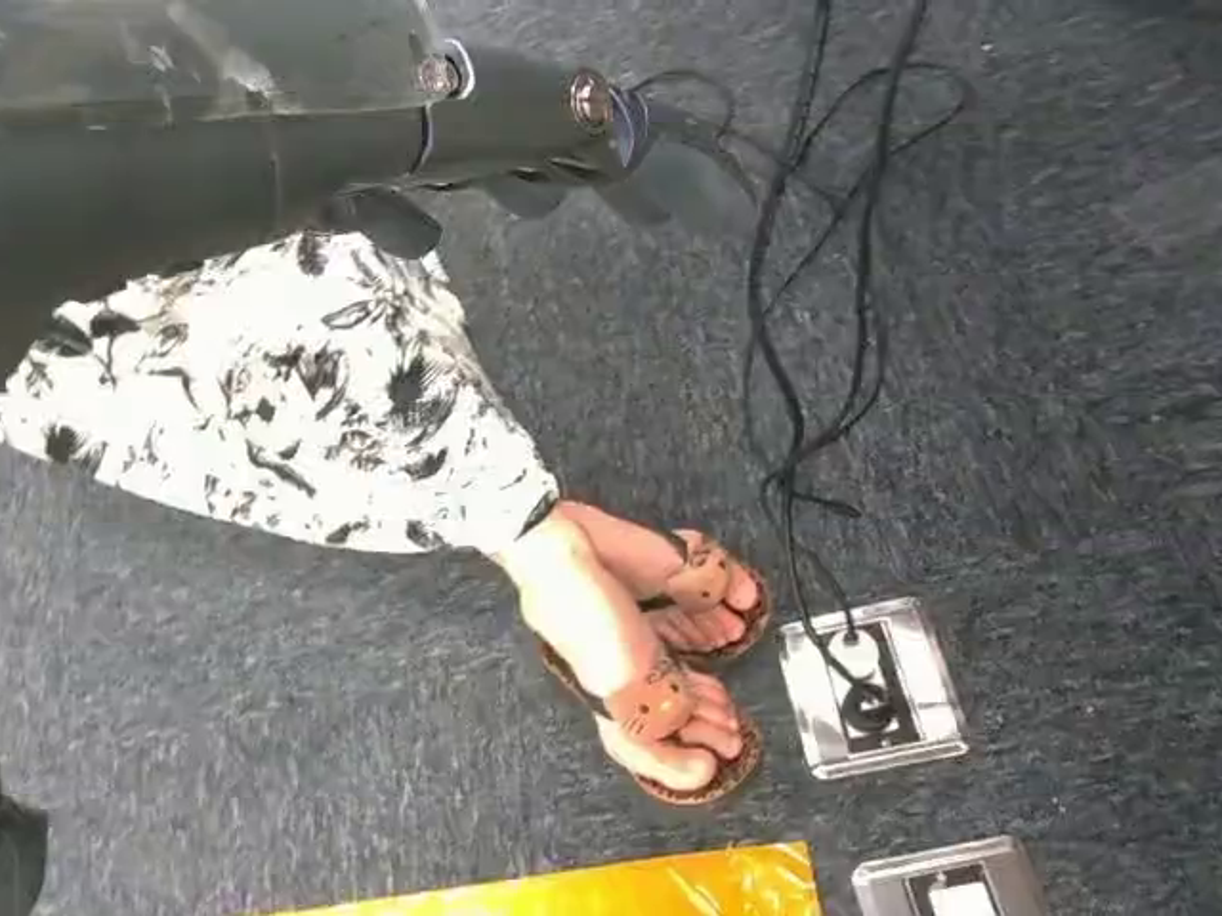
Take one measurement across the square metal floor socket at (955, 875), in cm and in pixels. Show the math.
Real size ≈ 12.2 cm
Endpoints: (854, 875), (1033, 875)
Size in pixels = 1033 − 854 = 179 px
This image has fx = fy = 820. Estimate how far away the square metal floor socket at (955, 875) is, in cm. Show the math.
Depth = focal length × real size / size in pixels = 820 × 12.2 / 179 = 55.9 cm
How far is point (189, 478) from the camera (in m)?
0.672
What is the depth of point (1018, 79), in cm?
79.9
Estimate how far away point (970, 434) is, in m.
0.690
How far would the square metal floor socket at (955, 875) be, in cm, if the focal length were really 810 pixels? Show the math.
Depth = focal length × real size / size in pixels = 810 × 12.2 / 179 = 55.2 cm
